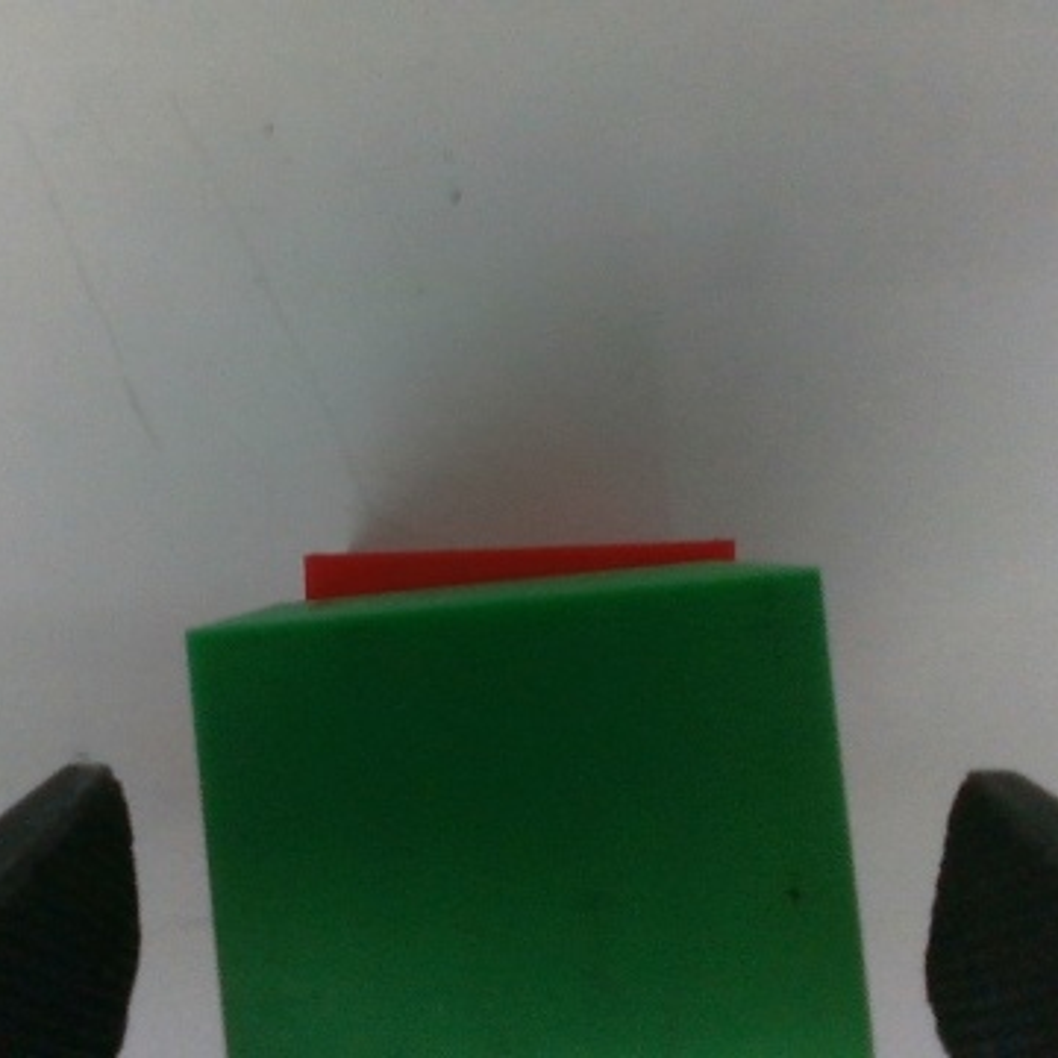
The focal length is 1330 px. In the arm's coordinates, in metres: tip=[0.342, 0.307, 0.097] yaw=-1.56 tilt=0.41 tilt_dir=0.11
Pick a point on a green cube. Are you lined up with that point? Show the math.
Green cube: at (527, 809)
Spot straight below the gripper: (527, 880)
Gap right in the picture ~ 0.000 m
Gap up in the picture ~ 0.007 m
Picture right, in the arm's axes = (cos(yaw), sin(yaw)) = (cos(-1.56), sin(-1.56)) = (0.011, -1.000)
Picture up, in the arm's axes = (-sin(yaw), cos(yaw)) = (1.000, 0.011)
Move = gap right * picture right + gap up * picture up = 0.000 * (0.011, -1.000) + 0.007 * (1.000, 0.011) = (0.007, 0.000) m
New position = tip + move = (0.342, 0.307) + (0.007, 0.000) = (0.349, 0.307) m
Distance to move = sqrt(0.007**2 + 0.000**2) = 0.007 m
Lined up (within 0.02 m)? 0.007 < 0.02, so yes
